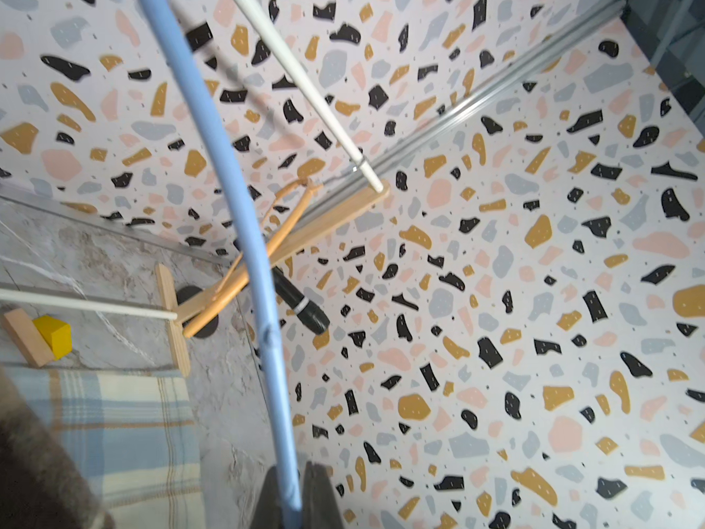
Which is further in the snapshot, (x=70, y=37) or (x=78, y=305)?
(x=78, y=305)

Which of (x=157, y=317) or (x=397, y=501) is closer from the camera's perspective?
(x=157, y=317)

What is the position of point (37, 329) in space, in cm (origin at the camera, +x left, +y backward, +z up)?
(40.4, -38.9, -7.7)

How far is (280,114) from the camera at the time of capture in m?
0.61

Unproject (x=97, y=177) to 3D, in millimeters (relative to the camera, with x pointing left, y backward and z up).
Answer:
(422, -529, 134)

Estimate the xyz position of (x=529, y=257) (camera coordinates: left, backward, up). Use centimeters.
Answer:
(-33.5, -74.5, 0.9)

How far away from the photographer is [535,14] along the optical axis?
70.0 cm

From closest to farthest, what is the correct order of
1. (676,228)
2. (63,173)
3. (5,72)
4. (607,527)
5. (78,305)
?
(5,72), (78,305), (63,173), (607,527), (676,228)

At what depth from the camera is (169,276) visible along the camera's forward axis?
64.2 cm

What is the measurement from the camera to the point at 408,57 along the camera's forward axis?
641 mm

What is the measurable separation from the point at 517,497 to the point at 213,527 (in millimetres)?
540

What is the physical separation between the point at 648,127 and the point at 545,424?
0.53 metres

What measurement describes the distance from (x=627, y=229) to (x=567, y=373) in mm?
263

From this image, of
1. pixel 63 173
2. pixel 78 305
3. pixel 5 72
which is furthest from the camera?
pixel 63 173

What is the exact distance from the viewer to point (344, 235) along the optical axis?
2.815 ft

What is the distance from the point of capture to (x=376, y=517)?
2.377 feet

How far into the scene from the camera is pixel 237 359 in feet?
2.43

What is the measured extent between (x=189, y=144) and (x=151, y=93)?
0.10 metres

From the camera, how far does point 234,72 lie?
50.4 centimetres

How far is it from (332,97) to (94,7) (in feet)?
1.20

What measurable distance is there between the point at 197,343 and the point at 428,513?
0.56m

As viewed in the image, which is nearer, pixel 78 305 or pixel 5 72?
pixel 5 72

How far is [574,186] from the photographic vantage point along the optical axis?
74.5cm
